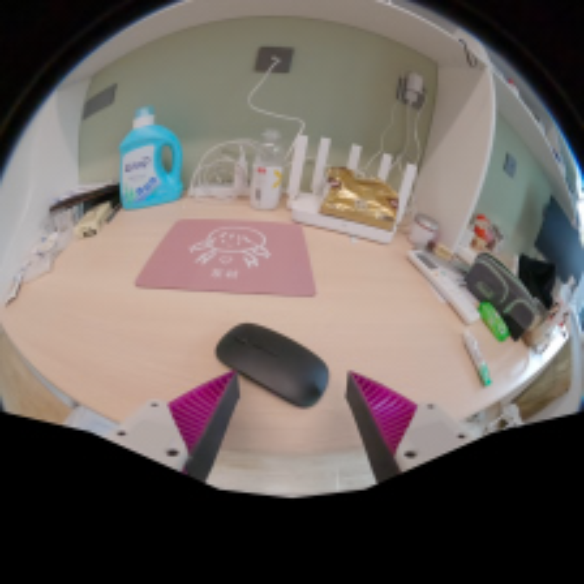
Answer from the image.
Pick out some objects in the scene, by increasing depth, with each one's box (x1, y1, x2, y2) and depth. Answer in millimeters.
- black computer mouse: [216, 323, 328, 407], 198 mm
- white remote control: [407, 250, 480, 323], 323 mm
- pink mouse pad: [136, 219, 315, 297], 336 mm
- clear plastic bottle: [250, 128, 284, 209], 410 mm
- gold foil package: [321, 167, 399, 229], 414 mm
- blue detergent bottle: [120, 107, 182, 209], 423 mm
- small glass jar: [409, 214, 438, 248], 441 mm
- white wifi router: [287, 136, 417, 242], 453 mm

